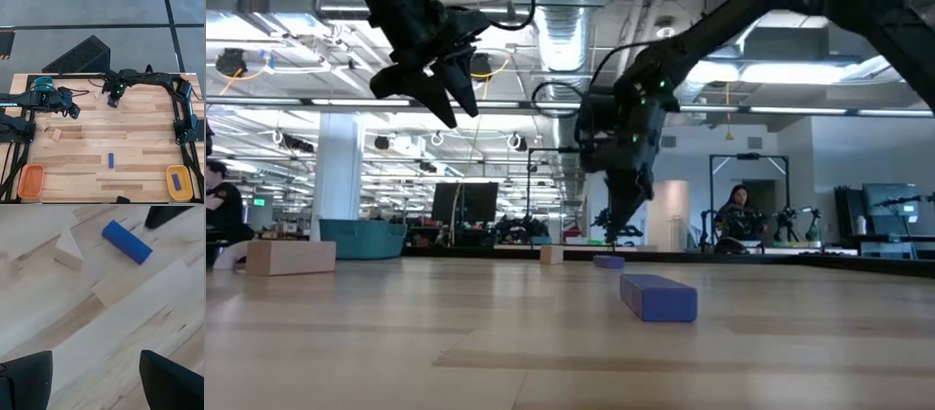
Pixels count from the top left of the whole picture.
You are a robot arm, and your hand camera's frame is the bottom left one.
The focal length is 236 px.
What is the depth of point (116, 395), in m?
0.288
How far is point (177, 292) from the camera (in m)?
0.344
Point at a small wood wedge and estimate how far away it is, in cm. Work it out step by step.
Location: (69, 250)
Opposite edges: (59, 237), (74, 269)
Apparent size = √((74 - 59)² + (269 - 237)²) = 35 px
True size ≈ 4.7 cm
Distance = focal length × true size / apparent size = 236 × 4.7 / 35 = 31.7 cm
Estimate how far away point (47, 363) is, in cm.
9.4
